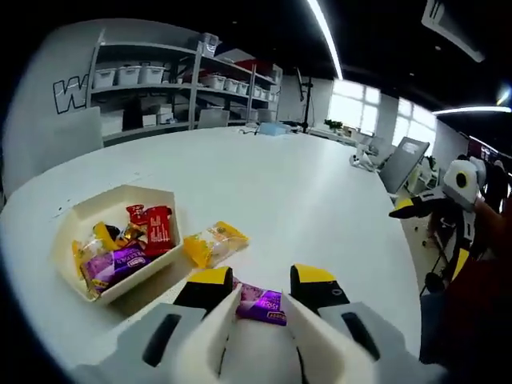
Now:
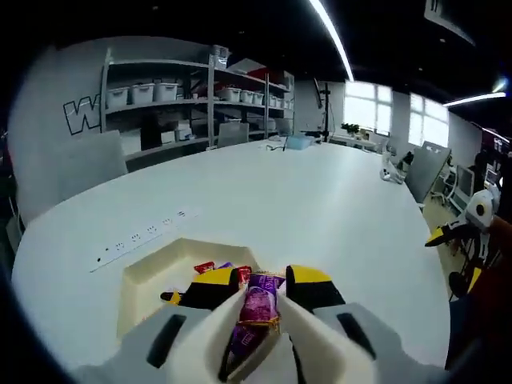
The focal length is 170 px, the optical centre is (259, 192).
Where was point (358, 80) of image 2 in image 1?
[346, 79]
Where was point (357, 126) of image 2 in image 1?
[340, 123]
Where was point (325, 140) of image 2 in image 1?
[303, 131]
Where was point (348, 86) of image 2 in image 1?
[336, 84]
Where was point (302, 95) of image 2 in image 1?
[288, 89]
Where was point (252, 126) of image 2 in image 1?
[234, 114]
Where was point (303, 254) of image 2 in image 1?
[235, 209]
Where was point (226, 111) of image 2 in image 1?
[209, 98]
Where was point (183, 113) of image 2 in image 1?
[167, 97]
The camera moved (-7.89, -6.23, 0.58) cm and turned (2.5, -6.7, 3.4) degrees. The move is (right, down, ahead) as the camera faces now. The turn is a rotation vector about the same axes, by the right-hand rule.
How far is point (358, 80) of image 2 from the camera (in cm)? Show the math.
Match in image 1: (346, 79)
Lens distortion: too large to triangulate
Estimated depth ≈ 368.6 cm
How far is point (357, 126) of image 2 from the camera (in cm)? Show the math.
Match in image 1: (340, 123)
Lens distortion: too large to triangulate
Estimated depth ≈ 307.5 cm
